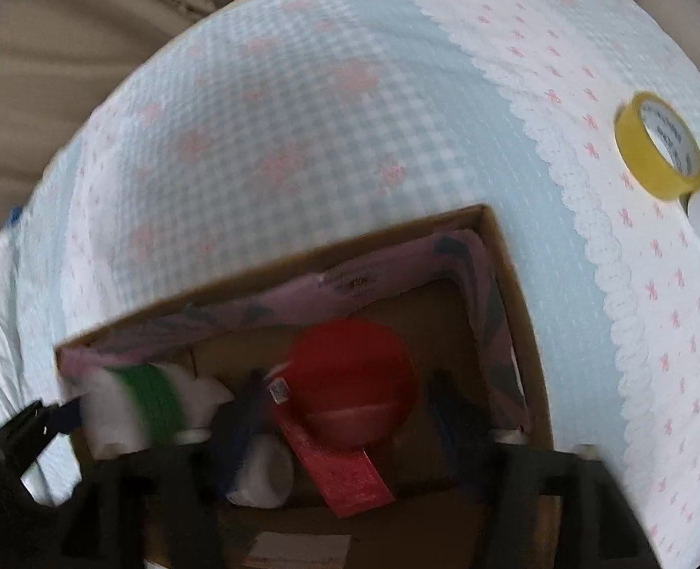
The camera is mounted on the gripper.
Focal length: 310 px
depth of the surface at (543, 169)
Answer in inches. 6.9 inches
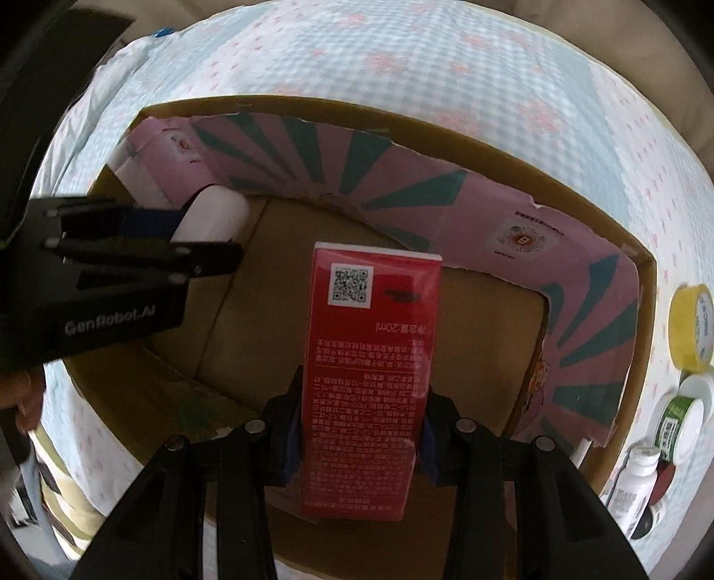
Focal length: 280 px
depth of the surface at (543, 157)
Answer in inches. 6.6 inches
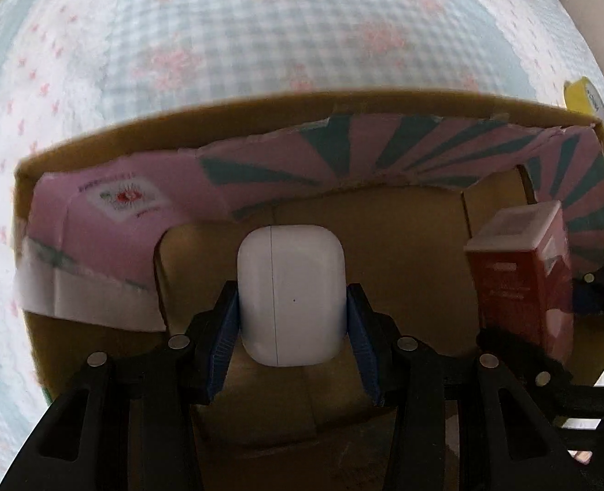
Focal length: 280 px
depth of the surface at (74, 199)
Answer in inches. 2.9 inches
